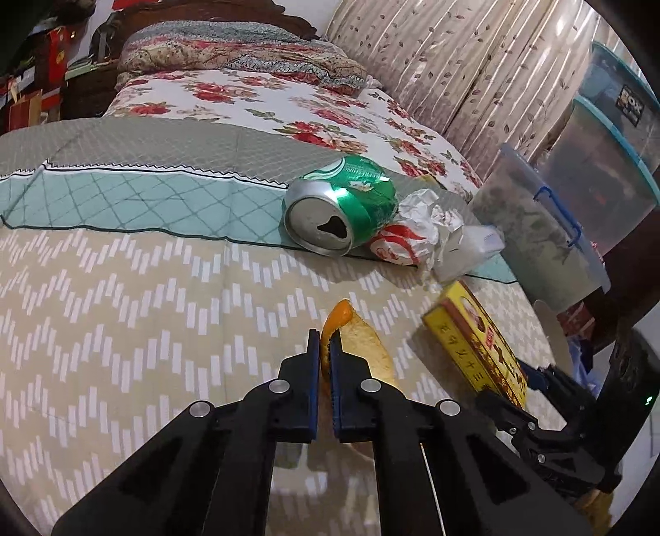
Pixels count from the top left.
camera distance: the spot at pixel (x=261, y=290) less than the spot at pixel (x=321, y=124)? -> yes
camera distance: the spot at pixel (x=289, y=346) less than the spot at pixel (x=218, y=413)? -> no
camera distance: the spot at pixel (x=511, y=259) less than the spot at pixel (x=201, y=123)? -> no
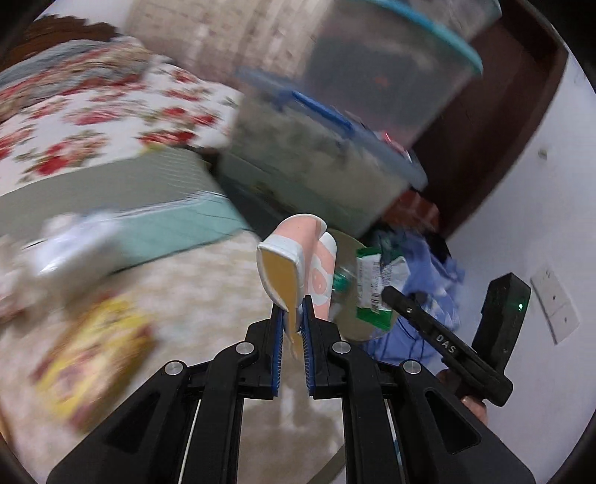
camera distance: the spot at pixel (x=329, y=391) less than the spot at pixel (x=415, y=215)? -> yes
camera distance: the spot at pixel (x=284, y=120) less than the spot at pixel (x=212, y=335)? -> no
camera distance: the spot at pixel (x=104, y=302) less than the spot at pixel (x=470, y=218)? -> yes
